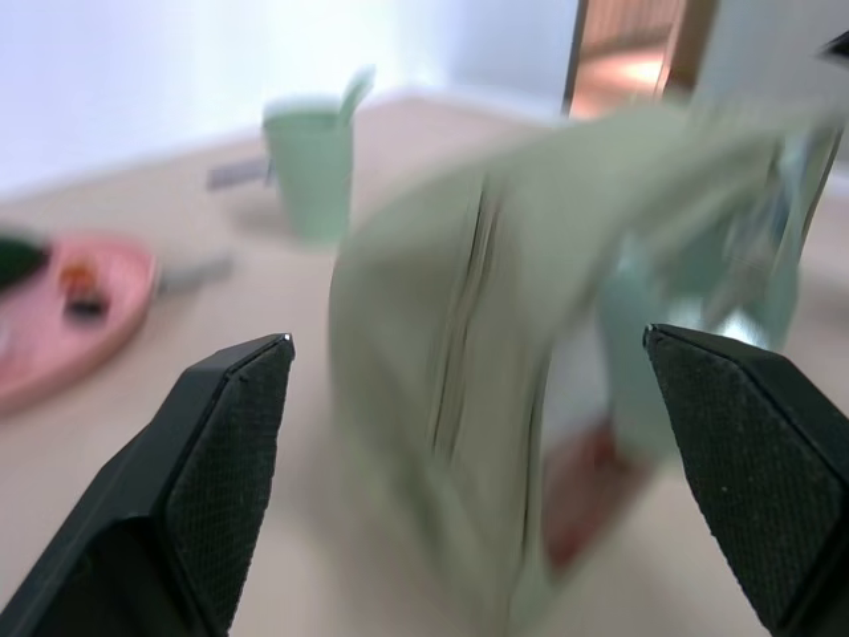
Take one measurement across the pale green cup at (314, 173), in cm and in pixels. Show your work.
Actual size: about 5.9 cm
Endpoints: (276, 176), (352, 172)
Size in pixels = sqrt((352 - 276)^2 + (176 - 172)^2) = 76 px
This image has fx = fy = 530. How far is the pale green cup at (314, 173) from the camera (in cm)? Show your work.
Distance = focal length * actual size / size in pixels = 530 * 5.9 / 76 = 41.1 cm
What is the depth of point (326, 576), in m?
0.214
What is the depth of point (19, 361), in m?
0.311
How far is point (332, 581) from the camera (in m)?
0.212
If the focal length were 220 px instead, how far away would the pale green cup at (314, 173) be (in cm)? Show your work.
Distance = focal length * actual size / size in pixels = 220 * 5.9 / 76 = 17.1 cm
